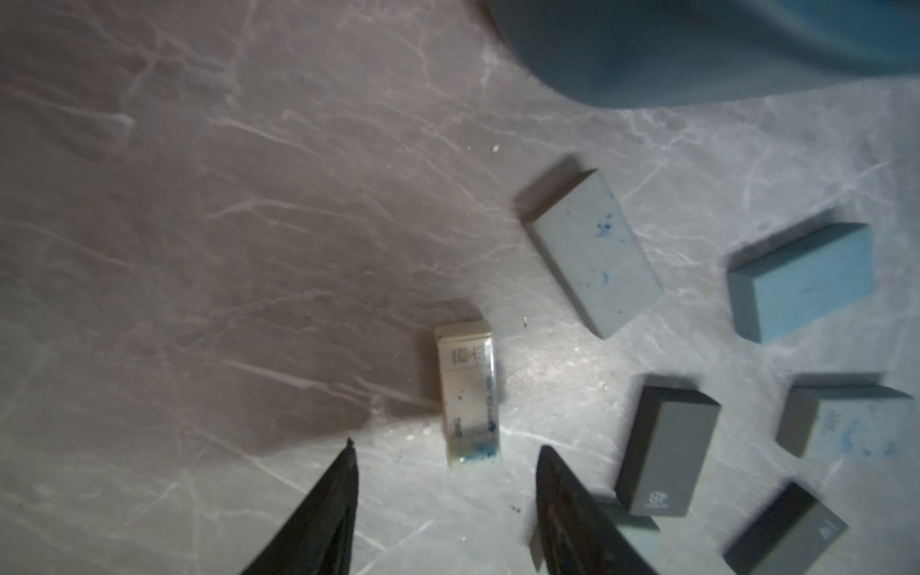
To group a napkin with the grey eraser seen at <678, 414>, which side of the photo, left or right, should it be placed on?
Right
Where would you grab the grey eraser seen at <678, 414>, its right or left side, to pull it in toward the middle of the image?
Left
